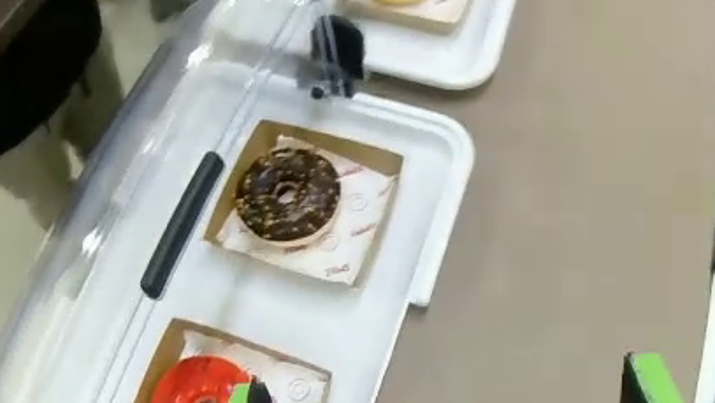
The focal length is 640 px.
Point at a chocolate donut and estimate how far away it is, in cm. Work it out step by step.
Pixel: (288, 194)
Endpoints: (236, 196), (339, 196)
Size in the image = 339 - 236 = 103 px
Physical size ≈ 9.2 cm
Distance = focal length · physical size / size in the image = 640 · 9.2 / 103 = 57.2 cm
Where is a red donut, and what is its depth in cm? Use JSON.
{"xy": [199, 379], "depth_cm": 46.8}
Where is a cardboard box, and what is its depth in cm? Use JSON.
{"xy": [417, 16], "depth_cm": 66.1}
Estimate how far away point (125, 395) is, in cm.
47.5
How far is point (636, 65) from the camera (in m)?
0.709
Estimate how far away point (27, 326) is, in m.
0.488
